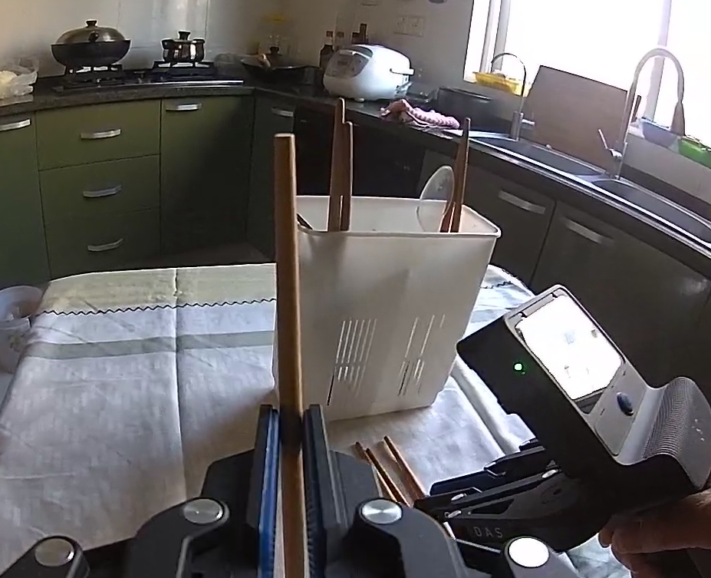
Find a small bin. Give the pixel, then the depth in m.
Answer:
(10, 324), 1.142 m

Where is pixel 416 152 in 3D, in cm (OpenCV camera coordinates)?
(17.1, -37.0, 124.6)

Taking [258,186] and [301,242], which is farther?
[258,186]

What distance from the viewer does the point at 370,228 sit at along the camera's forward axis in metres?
0.338

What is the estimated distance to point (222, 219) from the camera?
76.86 inches

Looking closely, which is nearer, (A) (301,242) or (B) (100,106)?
(A) (301,242)

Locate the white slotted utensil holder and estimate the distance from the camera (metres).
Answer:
(384, 308), 0.306 metres

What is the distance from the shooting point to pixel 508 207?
3.538 ft

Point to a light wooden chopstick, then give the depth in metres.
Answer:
(288,293), 0.118 metres

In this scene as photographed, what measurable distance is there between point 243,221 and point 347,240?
1847 millimetres

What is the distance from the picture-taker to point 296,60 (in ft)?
6.691

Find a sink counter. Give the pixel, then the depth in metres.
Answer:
(637, 186), 1.210 metres

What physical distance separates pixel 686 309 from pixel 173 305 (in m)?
0.925

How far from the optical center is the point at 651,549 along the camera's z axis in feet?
0.483

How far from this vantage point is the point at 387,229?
34.2cm

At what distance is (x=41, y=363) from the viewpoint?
13.17 inches

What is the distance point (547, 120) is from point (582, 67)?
0.995 ft

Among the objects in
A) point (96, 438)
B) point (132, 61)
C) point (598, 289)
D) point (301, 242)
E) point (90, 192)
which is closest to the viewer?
point (301, 242)

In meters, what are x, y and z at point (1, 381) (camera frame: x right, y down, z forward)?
(-1.089, 0.287, 1.148)

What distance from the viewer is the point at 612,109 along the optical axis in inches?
48.59

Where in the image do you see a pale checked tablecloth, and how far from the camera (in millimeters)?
(108, 385), 336 millimeters

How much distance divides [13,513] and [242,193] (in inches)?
72.77
